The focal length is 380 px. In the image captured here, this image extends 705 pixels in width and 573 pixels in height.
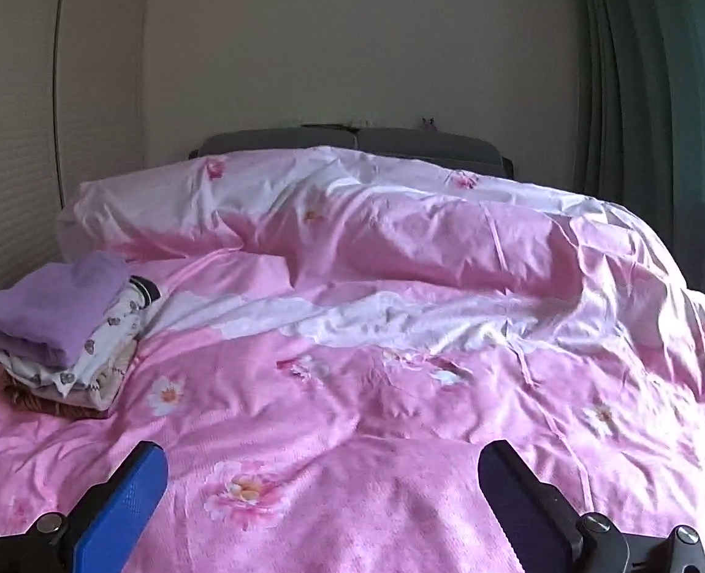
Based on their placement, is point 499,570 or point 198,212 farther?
point 198,212

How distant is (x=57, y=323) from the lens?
1.125 ft

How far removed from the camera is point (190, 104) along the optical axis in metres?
2.10

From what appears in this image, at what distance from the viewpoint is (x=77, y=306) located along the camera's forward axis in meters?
0.38

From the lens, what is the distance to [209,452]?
1.084 ft

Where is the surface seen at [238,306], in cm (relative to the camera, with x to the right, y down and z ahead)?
(-19.0, 3.1, 60.9)

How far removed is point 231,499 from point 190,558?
69 mm

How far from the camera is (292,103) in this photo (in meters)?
2.17

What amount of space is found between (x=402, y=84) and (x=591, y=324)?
2097 millimetres

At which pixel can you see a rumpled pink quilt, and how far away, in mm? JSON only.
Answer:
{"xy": [358, 411], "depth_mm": 438}

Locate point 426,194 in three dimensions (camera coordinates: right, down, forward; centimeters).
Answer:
(15.6, -19.6, 76.9)

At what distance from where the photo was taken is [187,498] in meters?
0.28

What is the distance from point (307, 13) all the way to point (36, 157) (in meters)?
1.80

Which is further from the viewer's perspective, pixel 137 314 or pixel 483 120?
pixel 483 120

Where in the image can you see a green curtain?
(683, 135)

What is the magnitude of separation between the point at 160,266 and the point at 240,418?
1.464ft

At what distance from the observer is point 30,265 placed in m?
1.16

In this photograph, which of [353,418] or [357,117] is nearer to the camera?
[353,418]

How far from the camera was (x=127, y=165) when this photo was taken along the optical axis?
6.467 feet
